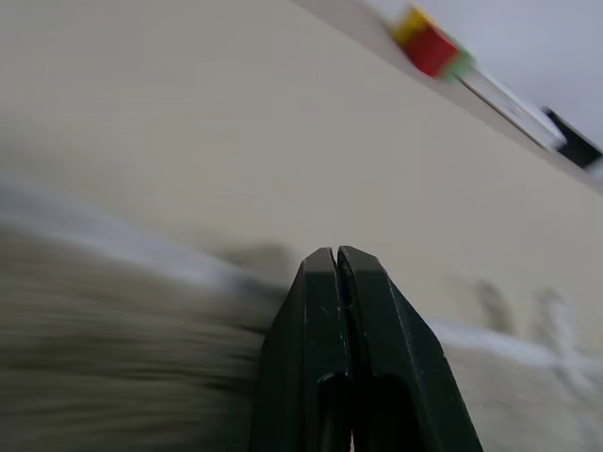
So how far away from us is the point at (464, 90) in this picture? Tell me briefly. It's roughly 0.492 meters from the lens.
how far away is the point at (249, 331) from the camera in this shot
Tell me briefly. The depth is 0.080 meters.
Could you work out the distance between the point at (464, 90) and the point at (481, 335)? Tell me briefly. Just about 0.455 meters.
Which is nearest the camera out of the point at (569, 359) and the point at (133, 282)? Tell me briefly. The point at (133, 282), I think.
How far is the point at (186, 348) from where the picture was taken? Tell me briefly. Maybe 0.073 meters.
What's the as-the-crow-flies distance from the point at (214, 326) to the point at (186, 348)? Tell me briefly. ~0.007 meters
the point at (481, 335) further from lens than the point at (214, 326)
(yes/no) Yes
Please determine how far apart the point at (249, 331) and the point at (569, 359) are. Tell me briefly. Around 0.151 meters.
